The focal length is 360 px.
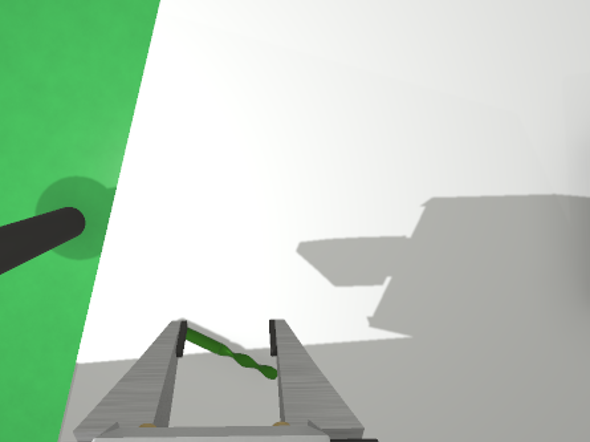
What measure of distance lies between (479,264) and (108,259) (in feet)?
0.709

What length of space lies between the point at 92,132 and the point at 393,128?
95.3 cm

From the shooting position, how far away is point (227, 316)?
0.689 feet

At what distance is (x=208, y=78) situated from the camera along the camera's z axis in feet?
0.603

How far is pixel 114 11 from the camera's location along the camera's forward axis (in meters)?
0.857

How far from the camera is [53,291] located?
0.968 metres

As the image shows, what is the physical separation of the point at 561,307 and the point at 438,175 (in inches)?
4.42

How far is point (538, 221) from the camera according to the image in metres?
0.230

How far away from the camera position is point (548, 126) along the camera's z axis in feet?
0.722

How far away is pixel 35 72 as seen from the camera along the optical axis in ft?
2.793

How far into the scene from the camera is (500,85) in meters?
0.211

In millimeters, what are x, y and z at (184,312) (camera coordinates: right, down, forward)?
(-65, 52, 206)

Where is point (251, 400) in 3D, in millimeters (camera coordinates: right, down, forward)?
(-28, 106, 222)

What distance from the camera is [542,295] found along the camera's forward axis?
239 mm

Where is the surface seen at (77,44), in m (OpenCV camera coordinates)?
(-0.590, -0.477, 0.857)
